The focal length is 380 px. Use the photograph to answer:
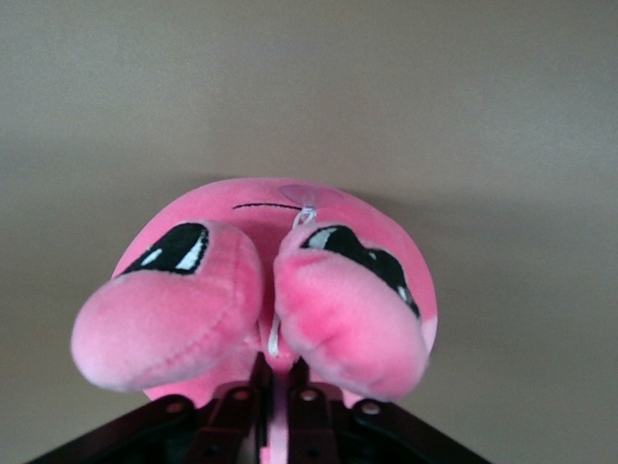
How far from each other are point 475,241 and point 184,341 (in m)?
0.228

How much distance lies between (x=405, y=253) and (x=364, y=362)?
0.098m

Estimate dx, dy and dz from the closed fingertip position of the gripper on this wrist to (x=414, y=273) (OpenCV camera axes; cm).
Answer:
(6.4, -3.9, 2.8)

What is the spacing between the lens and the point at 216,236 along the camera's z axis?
124mm

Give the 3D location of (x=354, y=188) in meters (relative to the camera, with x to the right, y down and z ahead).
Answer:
(0.030, -0.031, 0.260)

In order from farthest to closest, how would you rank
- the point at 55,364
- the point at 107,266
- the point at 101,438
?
the point at 55,364
the point at 107,266
the point at 101,438

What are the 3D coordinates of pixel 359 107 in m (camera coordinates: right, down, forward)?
(0.032, -0.083, 0.247)

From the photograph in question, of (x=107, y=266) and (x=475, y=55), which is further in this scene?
(x=107, y=266)

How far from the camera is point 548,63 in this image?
0.787ft

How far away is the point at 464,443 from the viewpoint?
311 mm

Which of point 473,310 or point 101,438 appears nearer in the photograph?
point 101,438

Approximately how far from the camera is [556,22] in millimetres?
234

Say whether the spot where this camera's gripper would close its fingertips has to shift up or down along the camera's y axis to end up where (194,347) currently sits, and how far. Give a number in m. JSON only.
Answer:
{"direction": "up", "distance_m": 0.028}

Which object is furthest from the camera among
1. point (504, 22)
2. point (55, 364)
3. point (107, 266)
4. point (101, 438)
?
point (55, 364)

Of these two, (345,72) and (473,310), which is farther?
(473,310)

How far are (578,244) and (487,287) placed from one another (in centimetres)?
7.2

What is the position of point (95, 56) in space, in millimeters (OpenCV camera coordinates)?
(-140, -114, 239)

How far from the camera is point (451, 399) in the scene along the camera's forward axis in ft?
0.987

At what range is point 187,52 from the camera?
0.783ft

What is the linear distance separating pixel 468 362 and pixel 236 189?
0.764 ft

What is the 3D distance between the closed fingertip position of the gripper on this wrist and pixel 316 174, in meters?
0.138

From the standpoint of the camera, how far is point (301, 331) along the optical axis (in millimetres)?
104

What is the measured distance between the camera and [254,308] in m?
0.119

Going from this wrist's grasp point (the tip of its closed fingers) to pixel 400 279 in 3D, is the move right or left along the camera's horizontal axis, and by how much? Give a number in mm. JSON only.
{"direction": "right", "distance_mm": 39}

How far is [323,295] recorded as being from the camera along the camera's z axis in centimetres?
10.3

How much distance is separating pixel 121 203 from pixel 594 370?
1.259 feet

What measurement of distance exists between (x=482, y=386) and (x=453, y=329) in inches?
2.29
